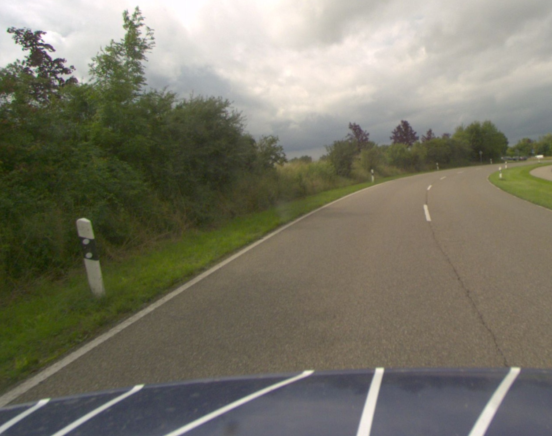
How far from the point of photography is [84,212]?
8.46m

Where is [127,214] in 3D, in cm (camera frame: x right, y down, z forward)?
(-295, -16, 972)

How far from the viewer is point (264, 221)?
12715mm

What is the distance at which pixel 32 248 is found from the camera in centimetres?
678

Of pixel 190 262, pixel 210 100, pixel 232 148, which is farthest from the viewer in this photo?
pixel 210 100

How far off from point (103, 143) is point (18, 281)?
443cm

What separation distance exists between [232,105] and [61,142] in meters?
4.62

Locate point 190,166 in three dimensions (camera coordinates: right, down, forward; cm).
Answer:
(-223, -151, 1229)

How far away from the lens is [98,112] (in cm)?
1019

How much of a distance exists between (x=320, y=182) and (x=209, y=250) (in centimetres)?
1591

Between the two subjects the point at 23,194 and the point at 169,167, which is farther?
the point at 169,167

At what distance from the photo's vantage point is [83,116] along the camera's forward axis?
1118cm

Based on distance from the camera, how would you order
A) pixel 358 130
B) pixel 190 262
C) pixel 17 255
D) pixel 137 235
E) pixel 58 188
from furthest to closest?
pixel 358 130
pixel 137 235
pixel 58 188
pixel 190 262
pixel 17 255

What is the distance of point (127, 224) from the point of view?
377 inches

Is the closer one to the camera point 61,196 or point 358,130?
point 61,196

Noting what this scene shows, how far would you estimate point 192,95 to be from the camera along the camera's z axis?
14538 millimetres

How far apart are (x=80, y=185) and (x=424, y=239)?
686 cm

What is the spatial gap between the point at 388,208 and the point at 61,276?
10.8 metres

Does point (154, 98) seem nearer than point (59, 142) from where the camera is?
No

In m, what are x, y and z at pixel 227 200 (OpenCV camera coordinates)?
(-1.40, -0.64, 14.22)

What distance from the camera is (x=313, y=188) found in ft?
72.1

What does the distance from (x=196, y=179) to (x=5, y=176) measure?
4.61m

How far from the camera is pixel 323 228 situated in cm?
1061
